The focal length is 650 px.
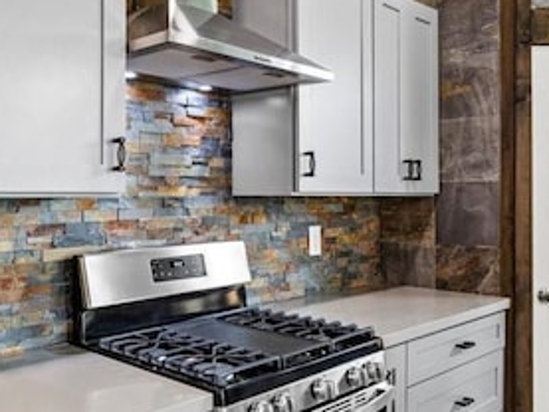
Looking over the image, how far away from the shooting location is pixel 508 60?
3.16 m

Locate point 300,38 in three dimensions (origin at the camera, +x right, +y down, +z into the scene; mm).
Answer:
(79, -591, 2357)

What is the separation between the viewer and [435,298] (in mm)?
3091

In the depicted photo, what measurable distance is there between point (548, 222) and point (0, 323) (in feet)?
7.95

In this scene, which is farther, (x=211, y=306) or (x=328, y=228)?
(x=328, y=228)

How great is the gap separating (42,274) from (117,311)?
28 centimetres

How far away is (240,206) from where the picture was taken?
2.63 metres

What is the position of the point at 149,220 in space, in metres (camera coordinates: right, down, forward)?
(-0.44, 0.05, 2.25)

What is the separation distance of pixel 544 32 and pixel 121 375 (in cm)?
245

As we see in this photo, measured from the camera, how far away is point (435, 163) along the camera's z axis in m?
3.29

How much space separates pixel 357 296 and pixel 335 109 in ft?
3.05

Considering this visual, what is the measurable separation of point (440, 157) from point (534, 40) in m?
0.64

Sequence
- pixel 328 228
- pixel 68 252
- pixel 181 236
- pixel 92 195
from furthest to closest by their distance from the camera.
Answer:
pixel 328 228
pixel 181 236
pixel 68 252
pixel 92 195

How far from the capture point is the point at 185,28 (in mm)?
1820

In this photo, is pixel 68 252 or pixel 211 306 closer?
pixel 68 252

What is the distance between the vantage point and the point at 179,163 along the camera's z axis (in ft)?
7.76

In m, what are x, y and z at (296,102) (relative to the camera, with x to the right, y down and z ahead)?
(0.07, -0.38, 2.40)

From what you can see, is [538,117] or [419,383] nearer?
[419,383]

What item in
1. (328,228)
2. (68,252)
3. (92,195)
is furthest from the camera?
(328,228)

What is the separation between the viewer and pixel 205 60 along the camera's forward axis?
2.02 m

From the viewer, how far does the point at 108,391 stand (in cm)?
153

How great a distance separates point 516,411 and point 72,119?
2.47 m

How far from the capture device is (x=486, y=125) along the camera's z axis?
3.21m
